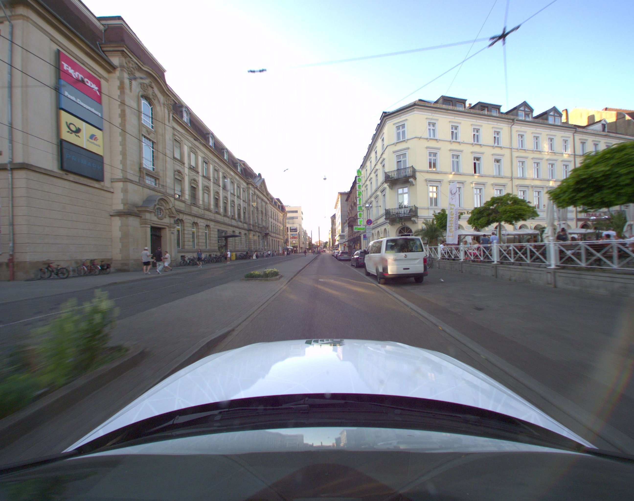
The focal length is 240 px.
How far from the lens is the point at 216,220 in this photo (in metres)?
37.1

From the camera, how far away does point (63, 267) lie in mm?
14593

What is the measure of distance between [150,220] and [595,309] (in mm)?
27381

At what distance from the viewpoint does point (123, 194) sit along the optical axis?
782 inches

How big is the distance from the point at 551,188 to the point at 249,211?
2037 inches

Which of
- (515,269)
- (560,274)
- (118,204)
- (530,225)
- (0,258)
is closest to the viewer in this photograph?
(560,274)

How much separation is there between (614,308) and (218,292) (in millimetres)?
10277

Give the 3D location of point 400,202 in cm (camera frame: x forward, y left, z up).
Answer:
(2991, -999, 580)

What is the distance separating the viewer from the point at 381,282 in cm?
1013

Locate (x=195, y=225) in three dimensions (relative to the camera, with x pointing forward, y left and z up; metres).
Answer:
(31.99, 16.97, 3.14)

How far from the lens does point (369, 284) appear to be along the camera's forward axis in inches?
388

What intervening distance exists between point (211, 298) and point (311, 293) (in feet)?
10.3

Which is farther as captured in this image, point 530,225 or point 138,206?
point 530,225

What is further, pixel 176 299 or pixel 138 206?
pixel 138 206

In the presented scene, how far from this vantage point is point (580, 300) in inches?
223

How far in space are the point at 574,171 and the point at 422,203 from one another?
1799 cm

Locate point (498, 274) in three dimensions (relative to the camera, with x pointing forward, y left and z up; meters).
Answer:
(9.82, -7.34, -1.02)

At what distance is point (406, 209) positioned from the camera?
24.7 metres

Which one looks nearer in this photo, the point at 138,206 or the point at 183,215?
the point at 138,206

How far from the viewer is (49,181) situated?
1535 centimetres

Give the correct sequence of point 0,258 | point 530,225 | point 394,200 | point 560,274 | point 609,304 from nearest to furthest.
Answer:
1. point 609,304
2. point 560,274
3. point 0,258
4. point 394,200
5. point 530,225

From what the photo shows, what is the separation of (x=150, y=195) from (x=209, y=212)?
1274 cm

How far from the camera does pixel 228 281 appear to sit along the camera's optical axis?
11.0 m
